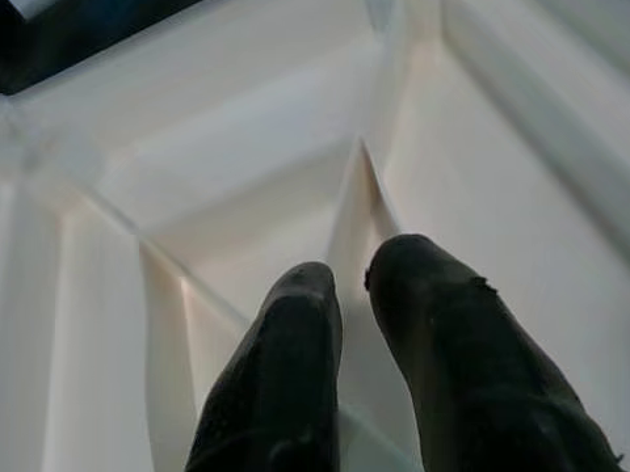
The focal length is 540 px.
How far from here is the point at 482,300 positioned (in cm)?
7.4

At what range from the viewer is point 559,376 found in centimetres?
6.5

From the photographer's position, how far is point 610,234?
144 mm

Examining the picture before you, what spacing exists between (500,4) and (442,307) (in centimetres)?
15.8

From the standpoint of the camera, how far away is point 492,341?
67mm

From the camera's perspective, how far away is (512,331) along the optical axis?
2.73 inches

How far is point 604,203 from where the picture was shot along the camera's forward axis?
14.7 centimetres

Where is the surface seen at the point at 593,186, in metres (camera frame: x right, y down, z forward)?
(0.079, -0.014, 0.150)

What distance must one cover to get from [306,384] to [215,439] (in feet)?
0.040

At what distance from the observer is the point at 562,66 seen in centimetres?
16.7

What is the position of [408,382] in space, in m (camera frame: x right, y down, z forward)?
(0.014, 0.021, 0.079)

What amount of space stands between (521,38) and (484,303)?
13.8cm

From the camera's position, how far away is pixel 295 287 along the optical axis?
0.268ft

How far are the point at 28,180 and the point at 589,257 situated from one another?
0.686ft

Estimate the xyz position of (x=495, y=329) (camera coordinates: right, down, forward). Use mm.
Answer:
(23, 12, 69)

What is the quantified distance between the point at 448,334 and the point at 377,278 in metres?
0.026

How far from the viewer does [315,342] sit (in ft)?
0.227
